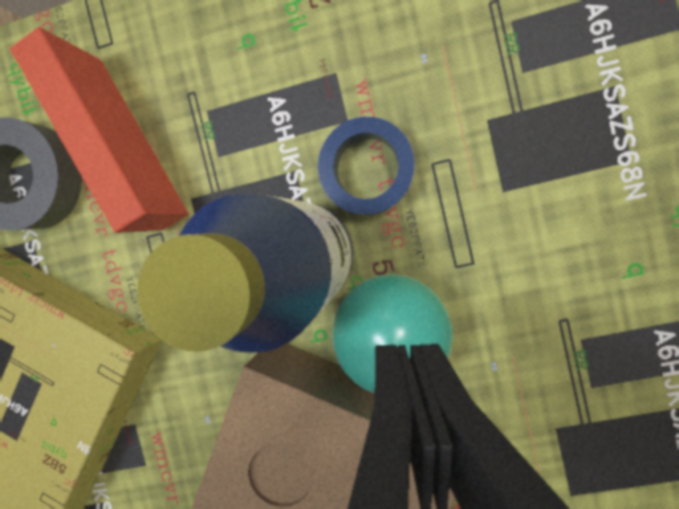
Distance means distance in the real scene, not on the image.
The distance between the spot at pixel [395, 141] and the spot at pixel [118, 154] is 13 centimetres.
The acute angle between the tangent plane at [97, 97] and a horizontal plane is 90 degrees.
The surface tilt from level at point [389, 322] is 23 degrees.
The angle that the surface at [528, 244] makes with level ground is 0 degrees.
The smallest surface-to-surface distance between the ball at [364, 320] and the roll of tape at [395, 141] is 3 centimetres.
